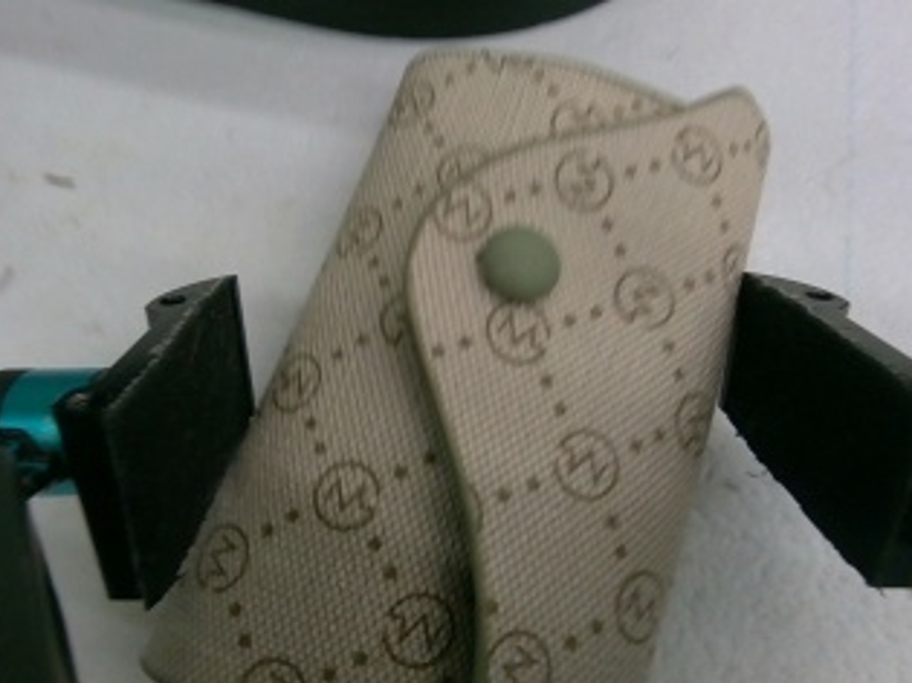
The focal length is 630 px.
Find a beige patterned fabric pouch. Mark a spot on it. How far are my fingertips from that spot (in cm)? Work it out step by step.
Where the fingertips would meet: at (486, 383), depth ≈ 11.2 cm
Beige patterned fabric pouch: at (435, 551), depth ≈ 7.2 cm
Ahead = object depth - fingertip depth = 7.2 - 11.2 = -4.0 cm
Right of the fingertips ≈ -0.9 cm
Down from the fingertips ≈ 1.7 cm
Straight-line distance = √(ahead² + right² + down²) = √((-4.0)² + (-0.9)² + 1.7²) = 4.4 cm
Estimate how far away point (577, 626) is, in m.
0.070
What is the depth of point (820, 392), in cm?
7.1
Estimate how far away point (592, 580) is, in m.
0.071
